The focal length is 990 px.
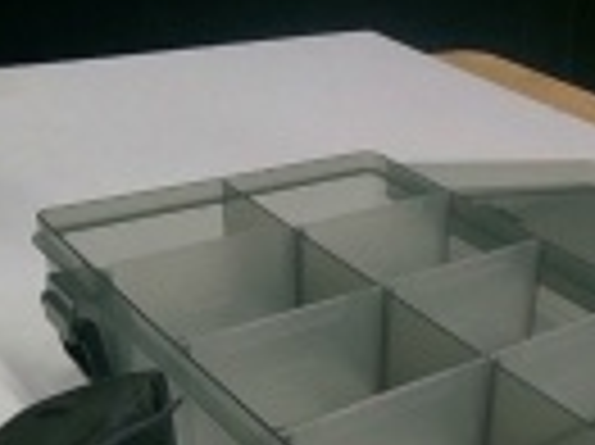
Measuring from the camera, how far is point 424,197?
1.167ft

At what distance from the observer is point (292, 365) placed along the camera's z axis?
11.21 inches

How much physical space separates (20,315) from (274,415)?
4.66 inches

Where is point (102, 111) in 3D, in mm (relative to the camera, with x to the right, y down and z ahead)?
(-96, -56, 566)

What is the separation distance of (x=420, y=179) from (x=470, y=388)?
0.452 feet

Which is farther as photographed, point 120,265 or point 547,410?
point 120,265

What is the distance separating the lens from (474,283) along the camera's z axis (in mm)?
313

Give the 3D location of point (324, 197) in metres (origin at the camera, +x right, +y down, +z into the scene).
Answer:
(0.012, -0.009, 0.392)

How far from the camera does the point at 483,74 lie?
2.410 feet

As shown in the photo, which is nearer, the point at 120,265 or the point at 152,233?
the point at 120,265

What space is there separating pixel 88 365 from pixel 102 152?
0.214 metres

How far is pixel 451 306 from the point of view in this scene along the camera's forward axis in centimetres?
31.1

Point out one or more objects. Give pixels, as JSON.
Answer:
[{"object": "box", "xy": [406, 365]}]

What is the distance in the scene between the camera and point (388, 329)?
295 millimetres

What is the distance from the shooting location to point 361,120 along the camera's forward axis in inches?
22.37

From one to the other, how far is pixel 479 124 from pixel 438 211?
0.223 m

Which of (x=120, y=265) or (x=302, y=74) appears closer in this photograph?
(x=120, y=265)

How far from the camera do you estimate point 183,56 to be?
669 millimetres
